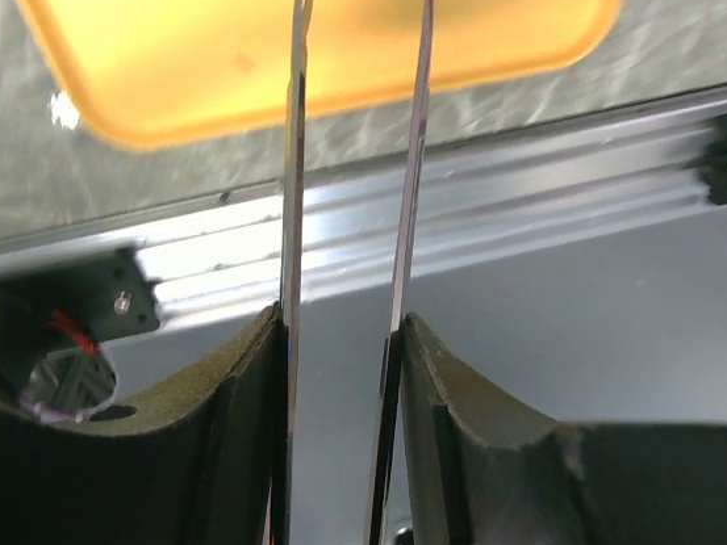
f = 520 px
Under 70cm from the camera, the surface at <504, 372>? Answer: yes
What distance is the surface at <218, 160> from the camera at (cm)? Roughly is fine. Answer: I'd estimate 32cm.
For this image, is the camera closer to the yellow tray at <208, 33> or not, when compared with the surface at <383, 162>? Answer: yes
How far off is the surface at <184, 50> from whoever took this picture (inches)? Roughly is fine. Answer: The depth is 11in.
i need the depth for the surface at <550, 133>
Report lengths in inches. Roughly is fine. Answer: The depth is 13in.
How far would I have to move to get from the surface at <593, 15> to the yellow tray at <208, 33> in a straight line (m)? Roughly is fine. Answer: About 0.22m, straight-line.
